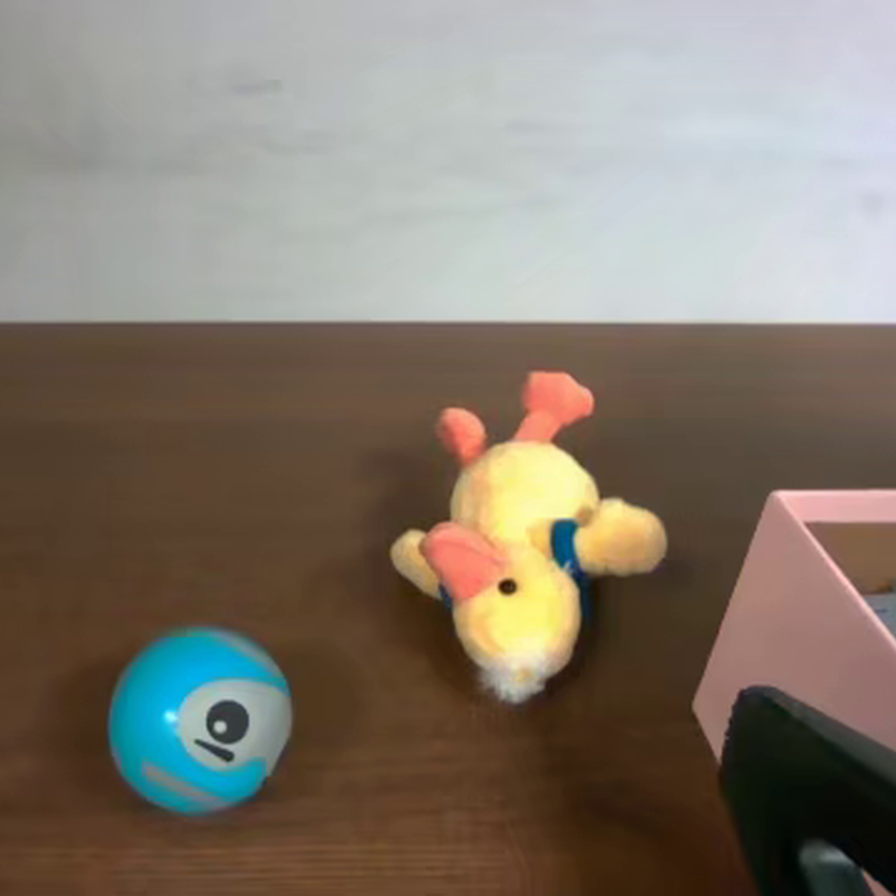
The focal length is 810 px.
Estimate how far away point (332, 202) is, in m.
0.582
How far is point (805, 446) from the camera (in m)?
0.483
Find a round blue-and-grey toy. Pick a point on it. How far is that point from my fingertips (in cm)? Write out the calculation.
Where the fingertips would meet: pixel (338, 735), depth ≈ 9.5 cm
Round blue-and-grey toy: pixel (200, 713), depth ≈ 24.2 cm
Ahead = object depth - fingertip depth = 24.2 - 9.5 = 14.7 cm
Right of the fingertips ≈ -4.3 cm
Down from the fingertips ≈ 4.5 cm
Straight-line distance = √(ahead² + right² + down²) = √(14.7² + (-4.3)² + 4.5²) = 16.0 cm
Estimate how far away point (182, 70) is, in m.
0.534
